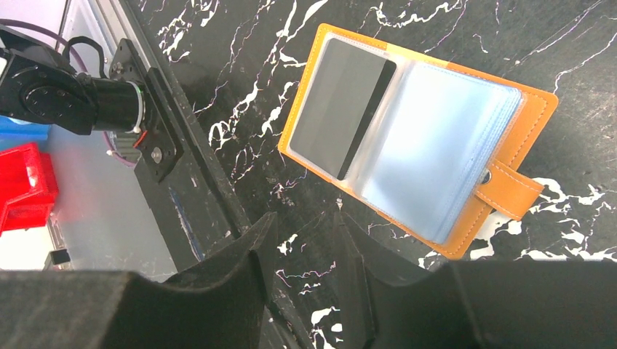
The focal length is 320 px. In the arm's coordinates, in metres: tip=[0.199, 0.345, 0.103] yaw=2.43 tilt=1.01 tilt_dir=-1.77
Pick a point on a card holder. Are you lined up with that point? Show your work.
Card holder: pixel (407, 123)
Spot straight below the gripper: (373, 202)
Error right in the picture ≈ 0.024 m
Error up in the picture ≈ 0.049 m
Picture right, in the arm's axes = (cos(yaw), sin(yaw)) = (cos(2.43), sin(2.43)) = (-0.757, 0.653)
Picture up, in the arm's axes = (-sin(yaw), cos(yaw)) = (-0.653, -0.757)
Move = error right × picture right + error up × picture up = 0.024 × (-0.757, 0.653) + 0.049 × (-0.653, -0.757) = (-0.050, -0.021) m
New position = tip + move = (0.199, 0.345) + (-0.050, -0.021) = (0.149, 0.324) m
Length of the move = √((-0.050)² + (-0.021)²) = 0.054 m
Lined up (within 0.02 m)? 0.054 ≥ 0.02, so no
